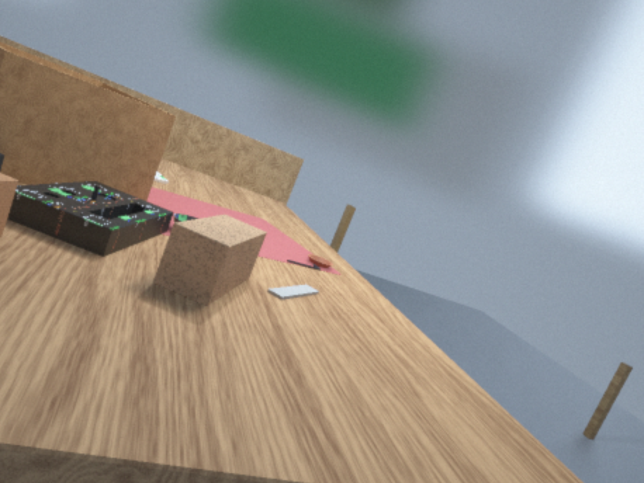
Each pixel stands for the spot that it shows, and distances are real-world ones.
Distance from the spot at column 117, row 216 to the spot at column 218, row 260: 22.8 centimeters
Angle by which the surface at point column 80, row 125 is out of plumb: 0°
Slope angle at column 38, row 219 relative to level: 90°
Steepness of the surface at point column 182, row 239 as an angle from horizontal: 90°
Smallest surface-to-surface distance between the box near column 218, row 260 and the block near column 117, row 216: 6.7 centimeters
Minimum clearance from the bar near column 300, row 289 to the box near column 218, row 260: 3.4 centimeters
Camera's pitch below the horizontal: 9°
